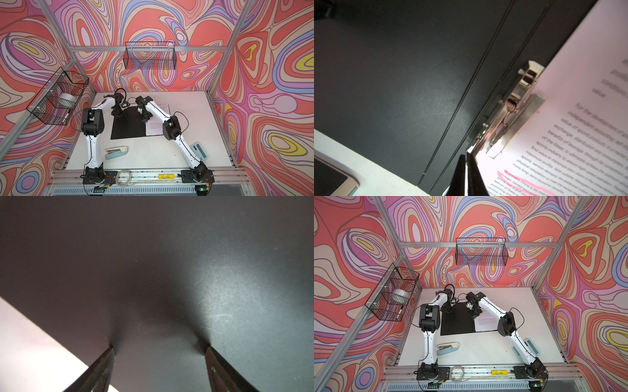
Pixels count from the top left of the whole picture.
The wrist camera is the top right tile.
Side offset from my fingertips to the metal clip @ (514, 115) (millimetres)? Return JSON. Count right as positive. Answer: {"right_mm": 42}
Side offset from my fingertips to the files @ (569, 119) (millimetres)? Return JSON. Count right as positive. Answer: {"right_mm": 82}
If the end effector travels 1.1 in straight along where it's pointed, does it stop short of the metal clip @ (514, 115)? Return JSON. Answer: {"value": false}
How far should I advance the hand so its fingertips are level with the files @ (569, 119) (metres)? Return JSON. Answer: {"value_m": 0.007}
